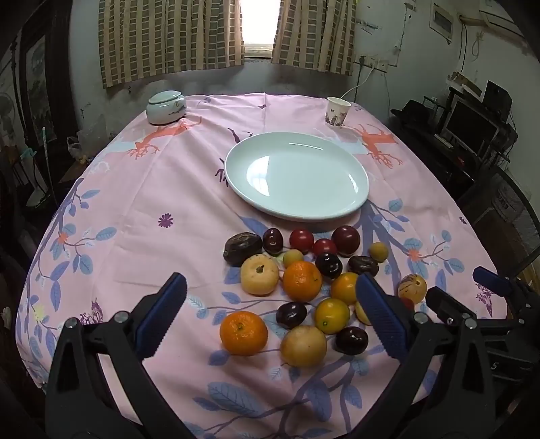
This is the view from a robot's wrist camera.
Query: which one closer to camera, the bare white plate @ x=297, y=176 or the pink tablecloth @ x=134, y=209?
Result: pink tablecloth
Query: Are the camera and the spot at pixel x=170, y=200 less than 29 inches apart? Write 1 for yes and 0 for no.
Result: 1
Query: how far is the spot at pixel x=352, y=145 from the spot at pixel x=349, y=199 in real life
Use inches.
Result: 9
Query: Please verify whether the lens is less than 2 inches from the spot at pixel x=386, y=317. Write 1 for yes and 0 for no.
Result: 0
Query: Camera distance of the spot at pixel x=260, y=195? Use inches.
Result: 13
